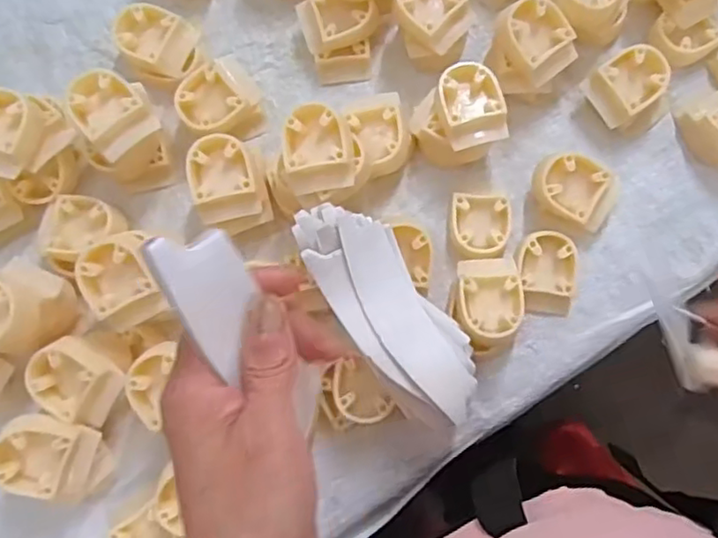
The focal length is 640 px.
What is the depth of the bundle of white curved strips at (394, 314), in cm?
43.0
